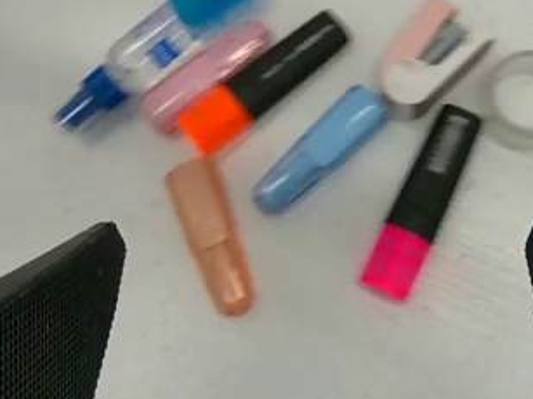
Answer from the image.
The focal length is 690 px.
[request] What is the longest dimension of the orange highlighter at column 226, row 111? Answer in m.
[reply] 0.103
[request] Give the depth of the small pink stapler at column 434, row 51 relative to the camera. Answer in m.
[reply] 0.358
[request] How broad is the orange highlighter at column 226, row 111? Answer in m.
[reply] 0.026
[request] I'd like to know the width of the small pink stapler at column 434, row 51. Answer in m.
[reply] 0.037
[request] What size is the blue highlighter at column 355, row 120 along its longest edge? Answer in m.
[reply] 0.086
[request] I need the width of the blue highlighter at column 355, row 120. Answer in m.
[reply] 0.024
